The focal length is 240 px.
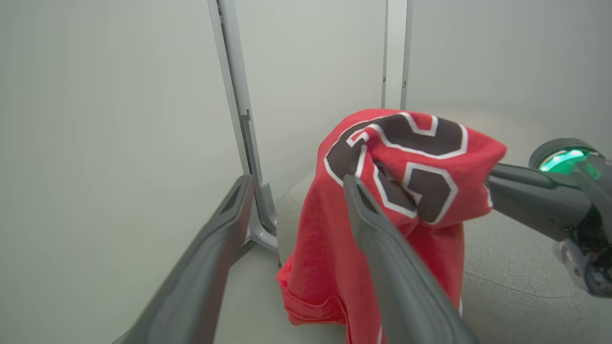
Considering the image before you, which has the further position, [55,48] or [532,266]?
[55,48]

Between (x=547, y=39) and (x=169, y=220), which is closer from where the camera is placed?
(x=169, y=220)

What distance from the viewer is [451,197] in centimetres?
11.4

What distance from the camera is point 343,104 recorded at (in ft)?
3.770

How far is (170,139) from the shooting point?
555 millimetres

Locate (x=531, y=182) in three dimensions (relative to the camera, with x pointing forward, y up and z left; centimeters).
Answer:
(12.8, -1.0, -12.8)

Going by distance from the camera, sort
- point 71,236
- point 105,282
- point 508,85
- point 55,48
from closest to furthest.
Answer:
point 55,48 → point 71,236 → point 105,282 → point 508,85

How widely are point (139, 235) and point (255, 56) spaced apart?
57.0 cm

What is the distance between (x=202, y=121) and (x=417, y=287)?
2.114 feet

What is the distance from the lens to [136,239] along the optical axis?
53.1 cm

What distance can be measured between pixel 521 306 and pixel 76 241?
74.9 cm

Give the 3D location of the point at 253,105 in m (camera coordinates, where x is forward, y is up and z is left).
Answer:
(0.728, 0.187, 0.165)

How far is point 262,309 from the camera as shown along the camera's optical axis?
2.141 ft

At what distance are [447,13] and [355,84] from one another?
518 millimetres

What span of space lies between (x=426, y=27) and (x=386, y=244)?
1.406 meters

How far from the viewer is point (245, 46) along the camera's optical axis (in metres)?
0.666

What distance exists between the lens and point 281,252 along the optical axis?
588 mm

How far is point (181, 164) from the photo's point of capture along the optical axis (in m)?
0.588

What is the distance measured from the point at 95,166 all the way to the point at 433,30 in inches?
55.31

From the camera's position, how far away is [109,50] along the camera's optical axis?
429mm

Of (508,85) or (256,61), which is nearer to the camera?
(256,61)

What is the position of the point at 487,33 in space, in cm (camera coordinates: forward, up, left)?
(97.1, 57.0, -78.1)

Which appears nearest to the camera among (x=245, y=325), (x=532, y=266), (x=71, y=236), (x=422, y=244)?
(x=422, y=244)
